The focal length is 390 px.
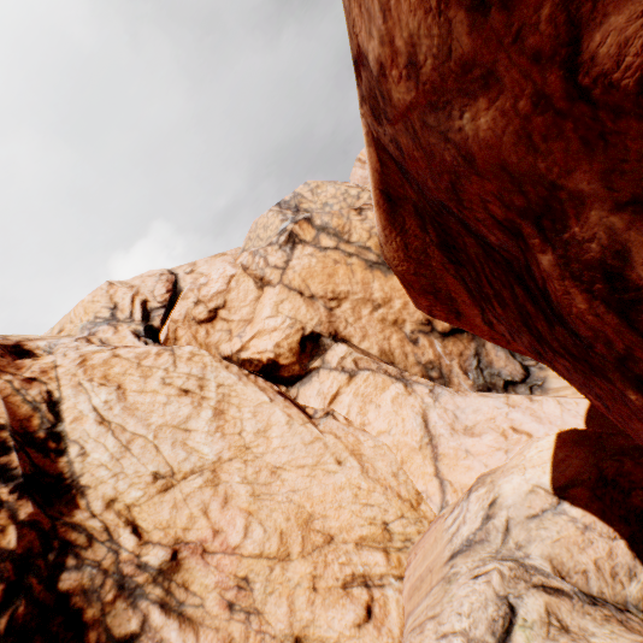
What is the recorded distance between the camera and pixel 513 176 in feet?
6.69

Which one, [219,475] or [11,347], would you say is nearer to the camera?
[219,475]

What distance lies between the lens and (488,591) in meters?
8.20

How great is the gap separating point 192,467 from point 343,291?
12856mm

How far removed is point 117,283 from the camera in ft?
87.0

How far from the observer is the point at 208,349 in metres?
22.8

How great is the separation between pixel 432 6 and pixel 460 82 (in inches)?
13.6

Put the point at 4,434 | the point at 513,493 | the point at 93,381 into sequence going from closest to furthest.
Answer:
1. the point at 513,493
2. the point at 4,434
3. the point at 93,381

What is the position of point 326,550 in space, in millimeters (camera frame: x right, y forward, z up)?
(137, 12777, -7354)

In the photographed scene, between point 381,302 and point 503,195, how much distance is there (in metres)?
21.4

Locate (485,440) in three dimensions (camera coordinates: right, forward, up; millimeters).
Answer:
(6162, 15093, -4441)

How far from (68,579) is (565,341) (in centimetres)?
1324

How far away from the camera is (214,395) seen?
18.5m

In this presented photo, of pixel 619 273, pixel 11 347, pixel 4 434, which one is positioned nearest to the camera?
pixel 619 273

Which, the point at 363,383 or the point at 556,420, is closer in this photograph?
the point at 556,420

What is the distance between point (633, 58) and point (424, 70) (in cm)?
95

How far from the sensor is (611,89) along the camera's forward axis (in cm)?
137

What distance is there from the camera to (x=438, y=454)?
1555 centimetres

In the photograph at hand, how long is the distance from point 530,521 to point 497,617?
232 cm

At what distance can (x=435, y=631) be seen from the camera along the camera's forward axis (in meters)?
8.08

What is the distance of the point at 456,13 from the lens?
5.17 ft

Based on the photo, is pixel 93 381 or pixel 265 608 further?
pixel 93 381

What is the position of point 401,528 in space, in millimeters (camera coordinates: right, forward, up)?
(2732, 13841, -7120)
